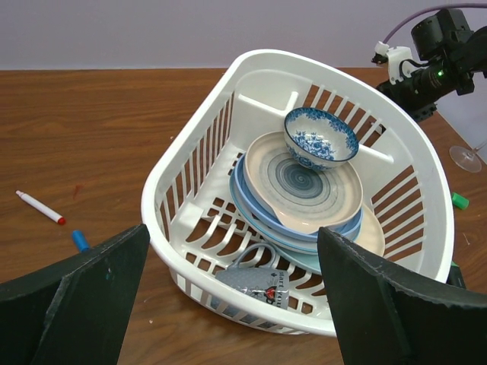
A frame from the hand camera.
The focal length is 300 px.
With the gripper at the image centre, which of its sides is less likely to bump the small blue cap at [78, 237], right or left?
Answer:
right
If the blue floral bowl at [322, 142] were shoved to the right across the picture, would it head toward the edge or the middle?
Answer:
the edge
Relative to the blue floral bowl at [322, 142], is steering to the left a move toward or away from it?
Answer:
away from
